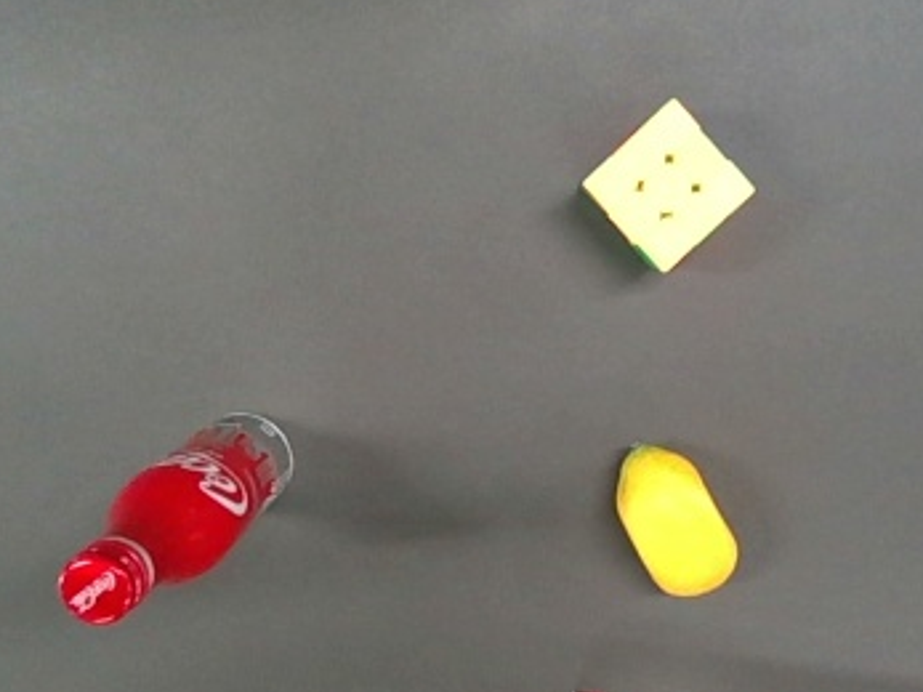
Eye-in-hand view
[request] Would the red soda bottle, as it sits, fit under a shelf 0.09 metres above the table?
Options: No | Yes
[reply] No
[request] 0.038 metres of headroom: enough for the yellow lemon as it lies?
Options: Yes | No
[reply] No
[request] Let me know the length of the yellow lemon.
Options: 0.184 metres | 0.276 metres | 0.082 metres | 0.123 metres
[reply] 0.082 metres
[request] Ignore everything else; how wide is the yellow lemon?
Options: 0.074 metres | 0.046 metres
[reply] 0.046 metres
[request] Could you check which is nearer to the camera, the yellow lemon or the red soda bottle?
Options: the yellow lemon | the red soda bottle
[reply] the red soda bottle
